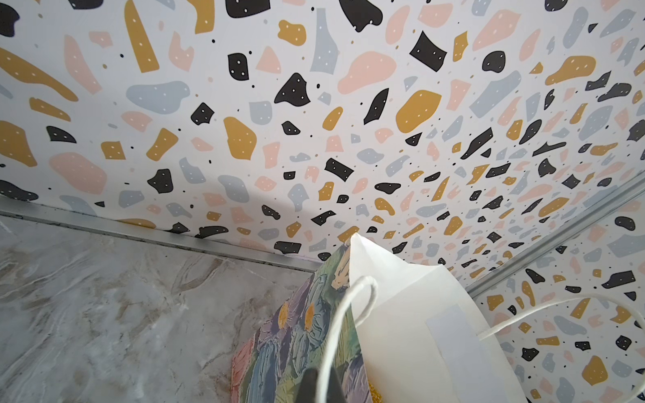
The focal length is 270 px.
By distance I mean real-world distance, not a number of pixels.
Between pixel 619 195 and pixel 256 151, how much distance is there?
0.836 metres

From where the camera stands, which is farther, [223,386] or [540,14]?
[540,14]

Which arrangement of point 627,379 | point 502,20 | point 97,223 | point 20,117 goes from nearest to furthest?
point 20,117
point 502,20
point 97,223
point 627,379

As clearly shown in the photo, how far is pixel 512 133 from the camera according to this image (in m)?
0.477

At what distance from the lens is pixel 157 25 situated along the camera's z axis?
277mm

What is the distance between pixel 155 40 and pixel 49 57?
0.100 m

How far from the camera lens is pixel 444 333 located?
0.245 m

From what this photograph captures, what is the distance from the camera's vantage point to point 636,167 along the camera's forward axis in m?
0.628

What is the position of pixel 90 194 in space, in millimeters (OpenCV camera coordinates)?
(-323, -8, 374)

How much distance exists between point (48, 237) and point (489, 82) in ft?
2.020

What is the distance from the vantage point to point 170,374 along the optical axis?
11.91 inches

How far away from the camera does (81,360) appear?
27.0 cm

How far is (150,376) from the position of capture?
0.291m

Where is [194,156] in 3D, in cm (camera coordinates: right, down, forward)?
(-17.5, -5.5, 37.4)

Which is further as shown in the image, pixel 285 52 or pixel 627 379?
pixel 627 379

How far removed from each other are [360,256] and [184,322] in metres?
0.276

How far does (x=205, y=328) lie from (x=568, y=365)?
33.95 inches

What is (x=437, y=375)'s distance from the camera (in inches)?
9.34

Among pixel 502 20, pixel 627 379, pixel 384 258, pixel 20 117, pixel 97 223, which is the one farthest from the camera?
pixel 627 379

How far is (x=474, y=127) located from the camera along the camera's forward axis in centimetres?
45.2

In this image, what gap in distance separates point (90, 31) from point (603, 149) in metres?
0.825

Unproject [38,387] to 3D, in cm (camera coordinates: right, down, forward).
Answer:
(-27.4, 16.6, 24.0)

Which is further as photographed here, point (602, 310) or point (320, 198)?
point (602, 310)
